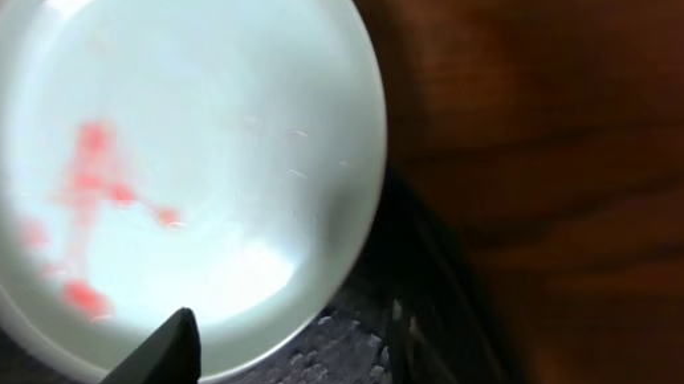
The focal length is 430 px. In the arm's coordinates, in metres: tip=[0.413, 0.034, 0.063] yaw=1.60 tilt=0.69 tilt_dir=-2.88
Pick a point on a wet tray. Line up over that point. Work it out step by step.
Wet tray: pixel (313, 370)
Where the gripper would land: (316, 319)
Gap right in the picture: about -0.001 m
Gap up in the picture: about -0.017 m
Picture right, in the arm's axes = (cos(yaw), sin(yaw)) = (cos(1.60), sin(1.60)) = (-0.029, 1.000)
Picture up, in the arm's axes = (-sin(yaw), cos(yaw)) = (-1.000, -0.029)
Move = gap right * picture right + gap up * picture up = -0.001 * (-0.029, 1.000) + (-0.017) * (-1.000, -0.029) = (0.017, -0.001) m
Goal = tip + move = (0.413, 0.034) + (0.017, -0.001) = (0.430, 0.033) m
Length of the move = sqrt(0.017^2 + (-0.001)^2) = 0.017 m
Already lined up (within 0.02 m)? 0.017 < 0.02, so yes
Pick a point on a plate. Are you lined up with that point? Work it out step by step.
Plate: pixel (161, 144)
Where the gripper would land: (316, 319)
Gap right in the picture: about -0.061 m
Gap up in the picture: about 0.068 m
Picture right, in the arm's axes = (cos(yaw), sin(yaw)) = (cos(1.60), sin(1.60)) = (-0.029, 1.000)
Picture up, in the arm's axes = (-sin(yaw), cos(yaw)) = (-1.000, -0.029)
Move = gap right * picture right + gap up * picture up = -0.061 * (-0.029, 1.000) + 0.068 * (-1.000, -0.029) = (-0.066, -0.063) m
Goal = tip + move = (0.413, 0.034) + (-0.066, -0.063) = (0.347, -0.029) m
Length of the move = sqrt((-0.066)^2 + (-0.063)^2) = 0.091 m
Lined up (within 0.02 m)? 0.091 >= 0.02, so no
